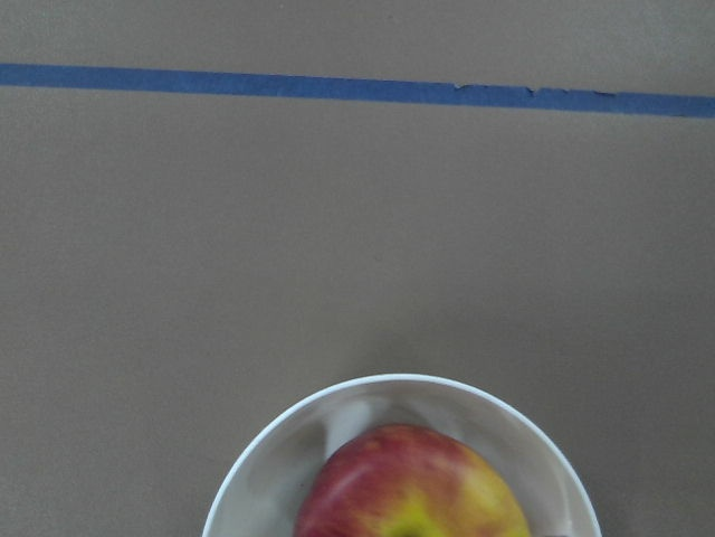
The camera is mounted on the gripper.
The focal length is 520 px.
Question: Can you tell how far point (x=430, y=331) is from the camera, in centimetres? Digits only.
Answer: 20.7

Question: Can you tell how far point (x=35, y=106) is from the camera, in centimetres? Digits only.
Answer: 21.6

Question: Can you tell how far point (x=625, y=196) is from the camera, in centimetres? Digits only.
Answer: 21.5

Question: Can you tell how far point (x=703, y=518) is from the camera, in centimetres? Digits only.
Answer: 19.9

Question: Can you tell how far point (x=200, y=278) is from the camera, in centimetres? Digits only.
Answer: 20.8

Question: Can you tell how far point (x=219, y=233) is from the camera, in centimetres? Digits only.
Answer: 21.0

